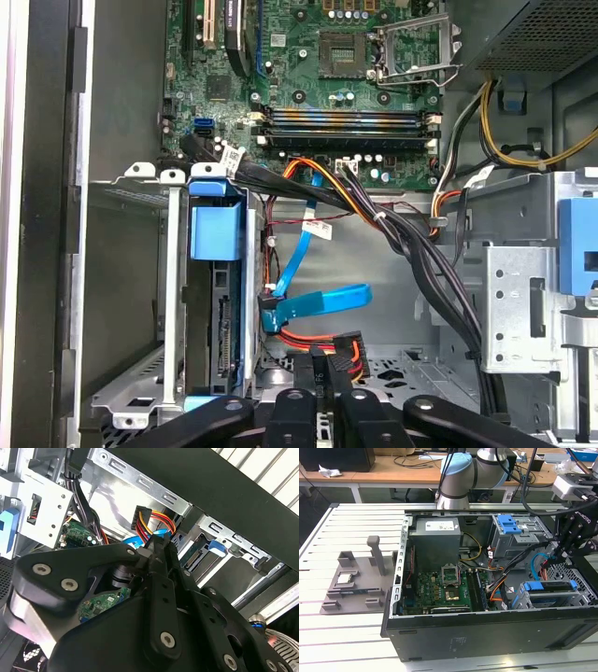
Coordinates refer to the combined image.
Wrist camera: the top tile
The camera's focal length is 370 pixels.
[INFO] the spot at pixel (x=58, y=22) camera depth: 0.169 m
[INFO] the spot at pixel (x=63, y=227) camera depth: 0.169 m
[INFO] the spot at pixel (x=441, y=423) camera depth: 0.100 m
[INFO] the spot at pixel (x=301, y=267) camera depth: 0.340 m
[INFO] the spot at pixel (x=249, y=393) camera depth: 0.201 m
